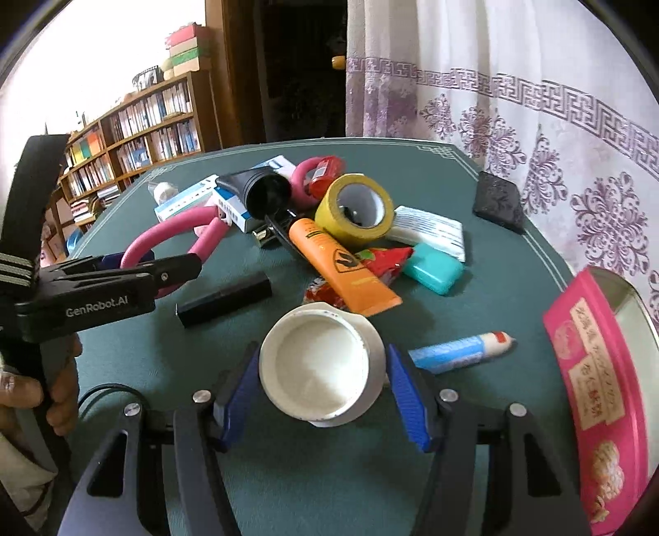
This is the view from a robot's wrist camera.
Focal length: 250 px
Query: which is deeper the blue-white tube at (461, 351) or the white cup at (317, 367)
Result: It's the blue-white tube.
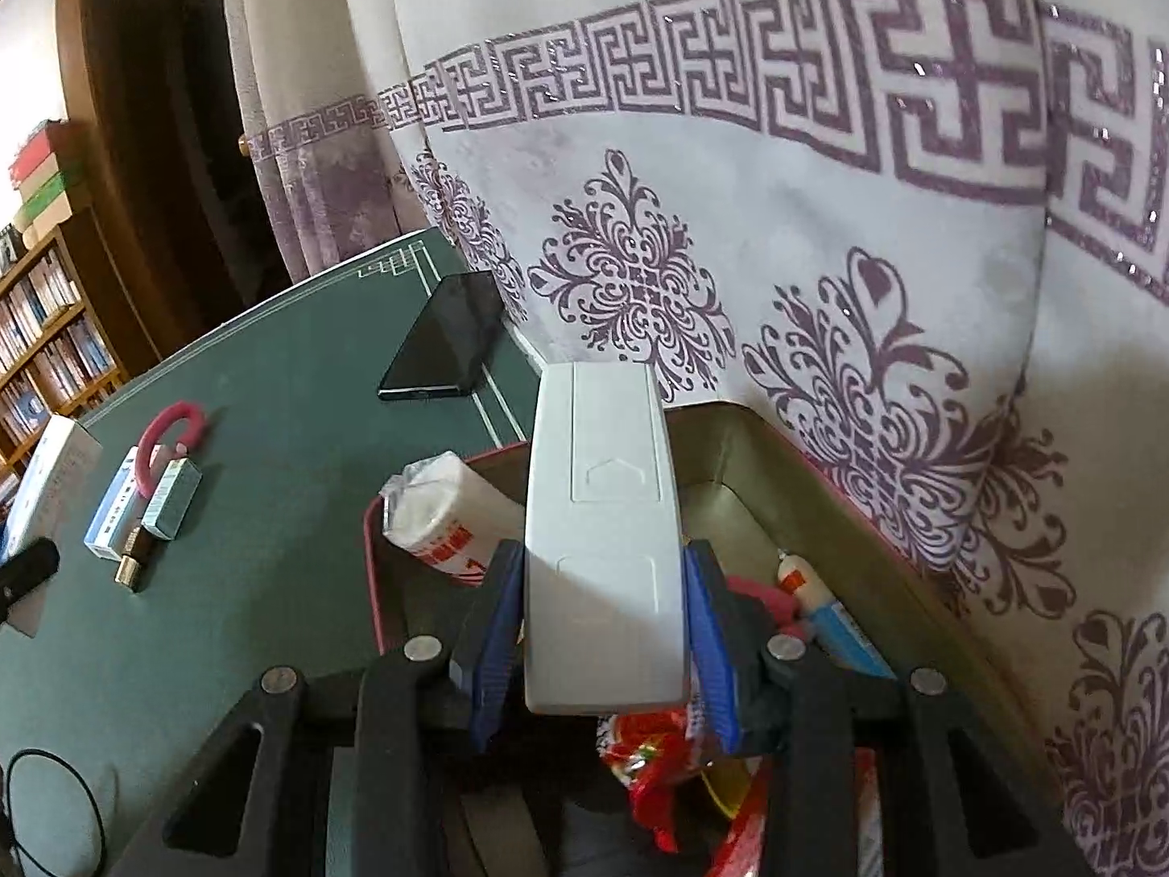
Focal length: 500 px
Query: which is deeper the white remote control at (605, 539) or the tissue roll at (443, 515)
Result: It's the tissue roll.
